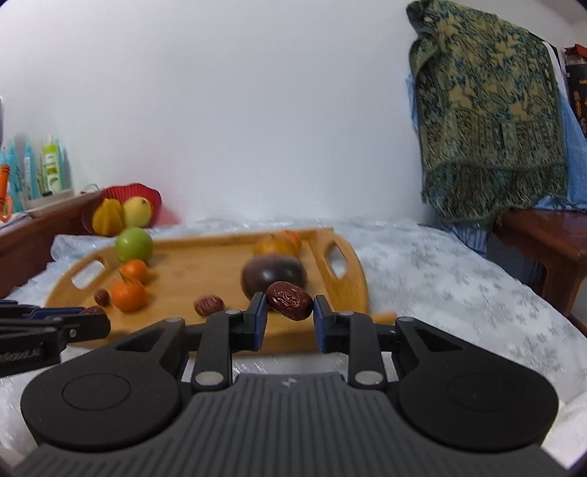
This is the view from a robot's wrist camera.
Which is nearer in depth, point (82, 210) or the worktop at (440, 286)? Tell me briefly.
Closer: the worktop at (440, 286)
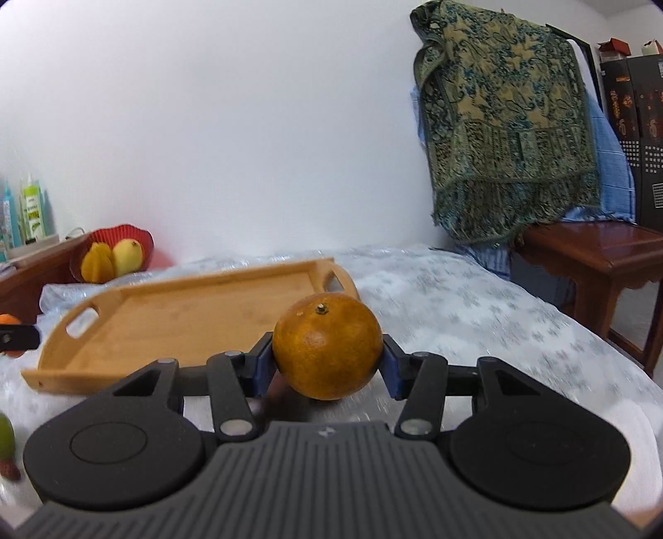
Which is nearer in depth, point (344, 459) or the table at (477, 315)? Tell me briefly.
Closer: point (344, 459)
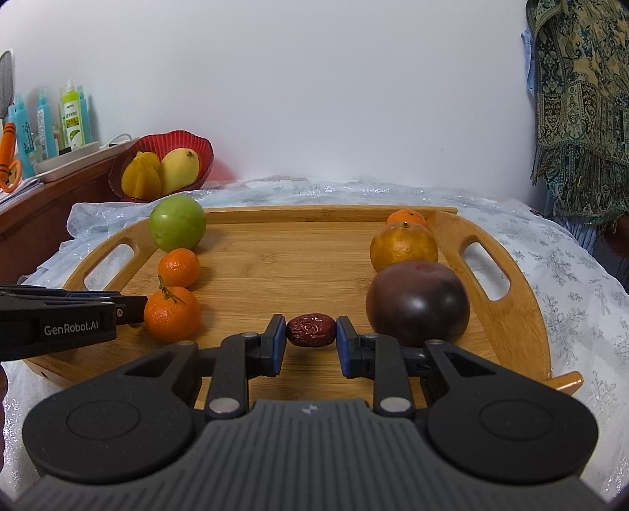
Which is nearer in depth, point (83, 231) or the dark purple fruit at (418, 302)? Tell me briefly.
Closer: the dark purple fruit at (418, 302)
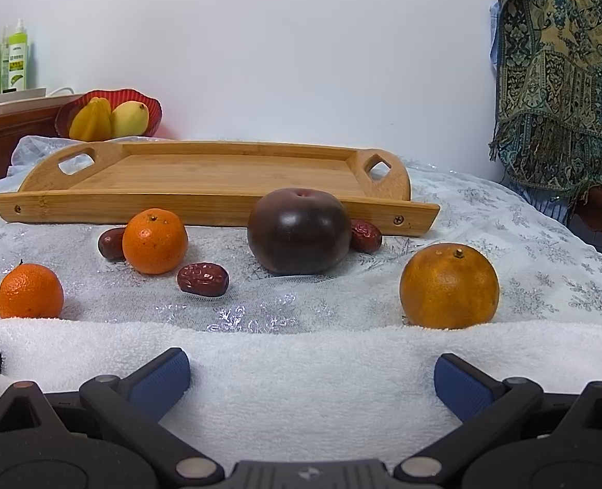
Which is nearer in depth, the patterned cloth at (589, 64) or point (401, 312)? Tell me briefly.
Closer: point (401, 312)
